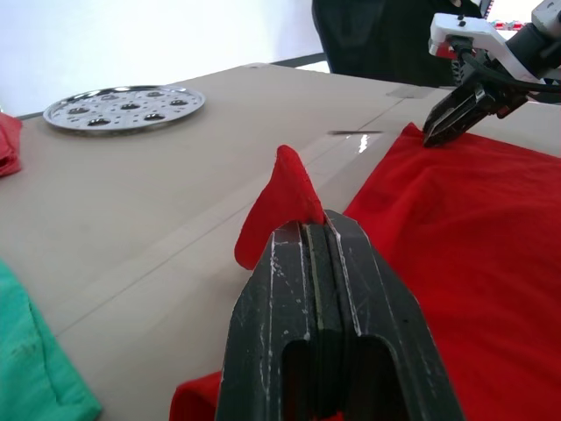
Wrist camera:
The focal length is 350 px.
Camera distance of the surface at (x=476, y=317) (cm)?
17.9 cm
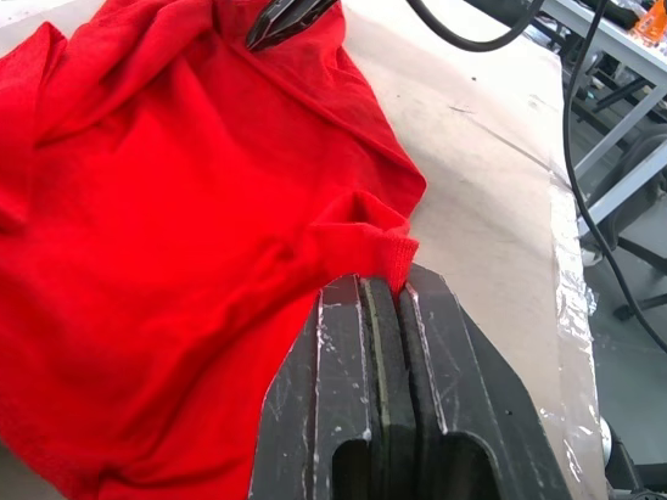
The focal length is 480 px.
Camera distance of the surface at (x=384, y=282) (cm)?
8.0 cm
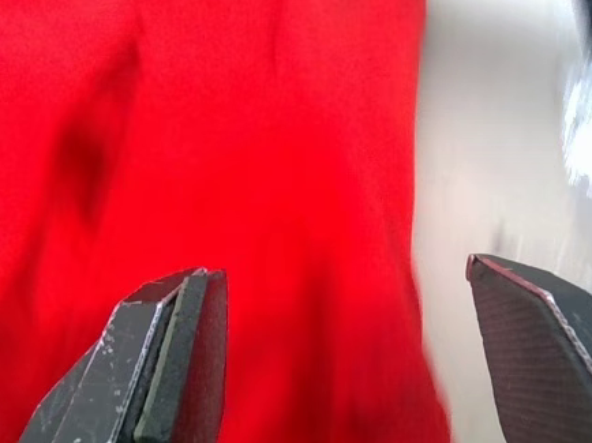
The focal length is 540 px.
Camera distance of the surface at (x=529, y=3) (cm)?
31.5 cm
